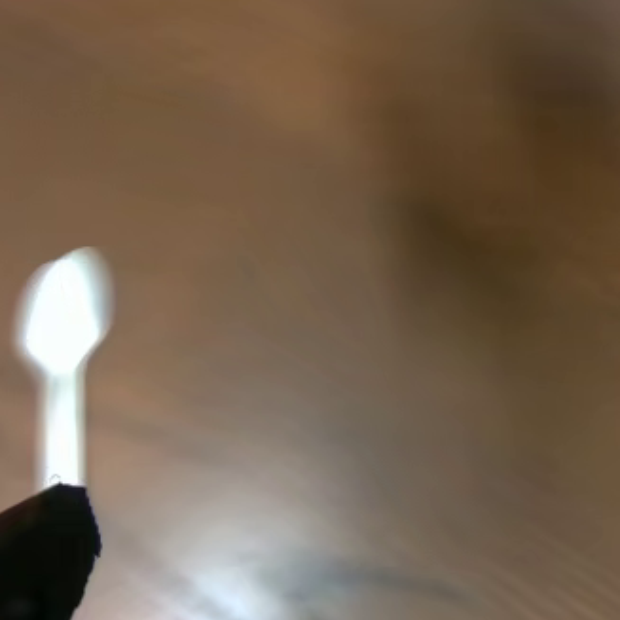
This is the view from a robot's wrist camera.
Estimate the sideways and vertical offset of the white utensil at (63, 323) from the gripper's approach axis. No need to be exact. 17 centimeters to the left; 9 centimeters down
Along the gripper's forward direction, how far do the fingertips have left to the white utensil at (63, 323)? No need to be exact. 24 centimeters
